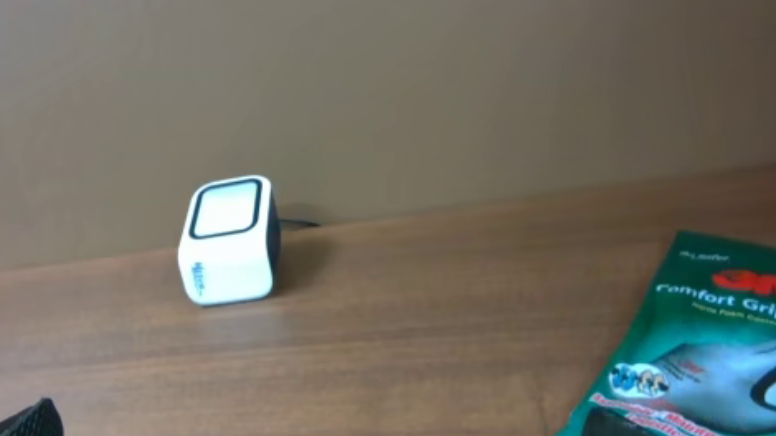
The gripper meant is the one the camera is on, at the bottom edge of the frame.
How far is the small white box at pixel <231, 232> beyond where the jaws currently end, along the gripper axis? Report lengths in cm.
40 centimetres
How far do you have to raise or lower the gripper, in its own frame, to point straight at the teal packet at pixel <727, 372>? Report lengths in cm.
down 12 centimetres
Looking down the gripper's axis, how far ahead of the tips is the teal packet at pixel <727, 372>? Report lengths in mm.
171 millimetres
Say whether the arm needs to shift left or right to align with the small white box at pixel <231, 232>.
left
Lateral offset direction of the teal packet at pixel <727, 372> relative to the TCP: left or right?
right
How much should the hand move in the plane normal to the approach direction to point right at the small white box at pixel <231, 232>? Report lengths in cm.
left 9 centimetres and down 14 centimetres
